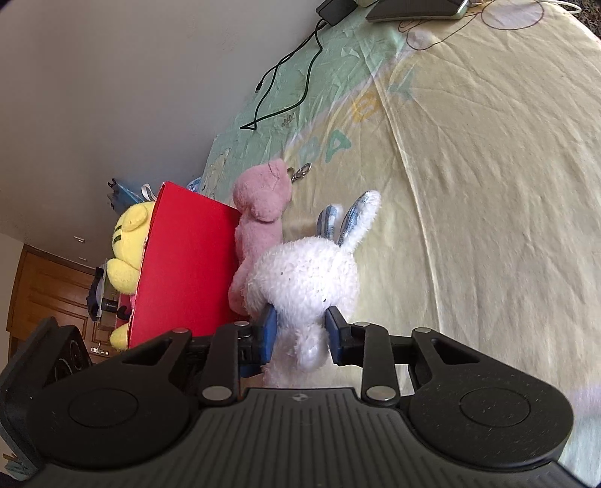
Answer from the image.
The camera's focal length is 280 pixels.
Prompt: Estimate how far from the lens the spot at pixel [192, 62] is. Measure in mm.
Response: Around 512 mm.

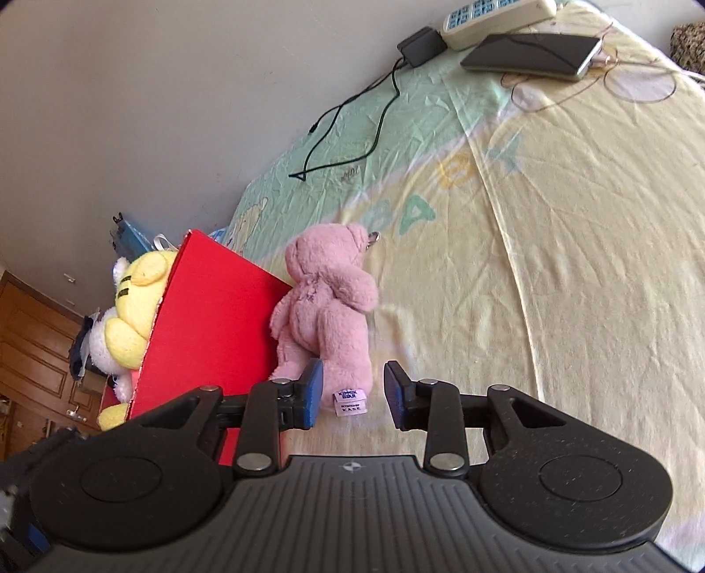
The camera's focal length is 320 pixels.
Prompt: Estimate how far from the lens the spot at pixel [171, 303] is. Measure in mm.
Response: Around 226 mm.

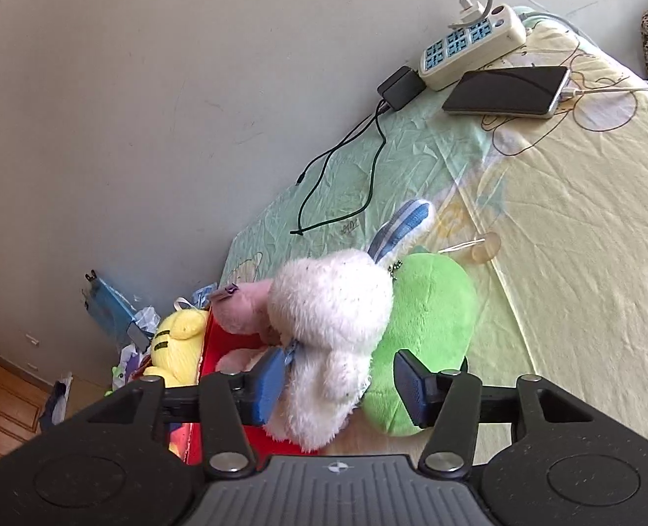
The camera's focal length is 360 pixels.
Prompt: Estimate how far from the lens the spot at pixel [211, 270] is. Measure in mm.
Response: Around 941 mm.

